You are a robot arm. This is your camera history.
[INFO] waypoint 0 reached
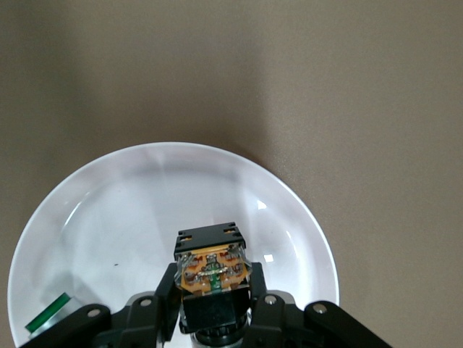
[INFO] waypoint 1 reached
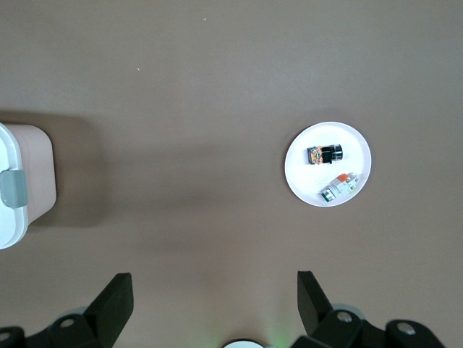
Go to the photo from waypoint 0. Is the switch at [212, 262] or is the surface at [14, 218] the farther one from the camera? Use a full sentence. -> Comparing the surface at [14, 218] and the switch at [212, 262], the more distant object is the surface at [14, 218].
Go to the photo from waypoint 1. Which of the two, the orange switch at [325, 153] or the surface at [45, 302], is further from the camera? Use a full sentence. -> Given the orange switch at [325, 153] and the surface at [45, 302], the farther one from the lens is the surface at [45, 302].
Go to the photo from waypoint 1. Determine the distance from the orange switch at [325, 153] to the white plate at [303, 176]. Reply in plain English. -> Straight-line distance, the orange switch at [325, 153] to the white plate at [303, 176]: 2.7 in.
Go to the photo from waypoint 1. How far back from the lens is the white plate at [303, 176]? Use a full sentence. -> From where the picture was taken, the white plate at [303, 176] is about 24.2 in away.
